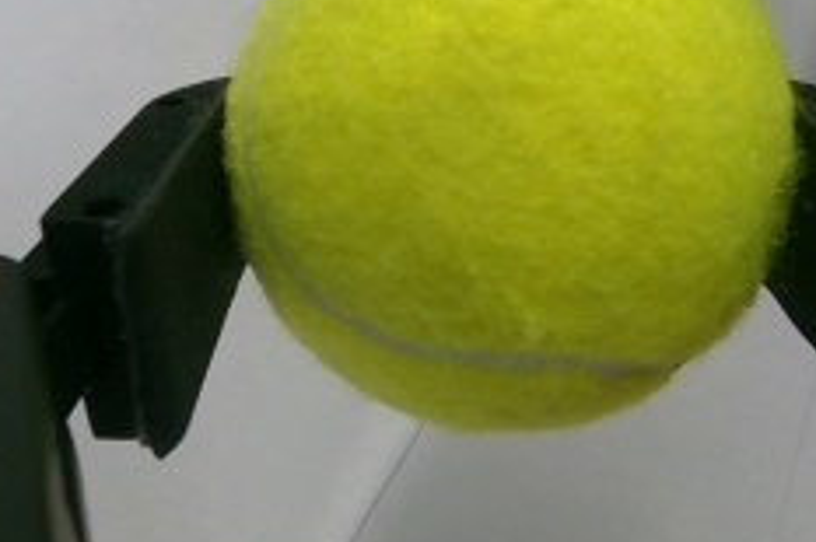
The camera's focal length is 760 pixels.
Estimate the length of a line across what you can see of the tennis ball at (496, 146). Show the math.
True size ≈ 6.5 cm
Edge pixels: (225, 146), (793, 146)
Size in the image = 793 - 225 = 568 px
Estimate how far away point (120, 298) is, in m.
0.074
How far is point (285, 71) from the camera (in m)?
0.080
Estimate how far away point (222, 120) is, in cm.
9.8
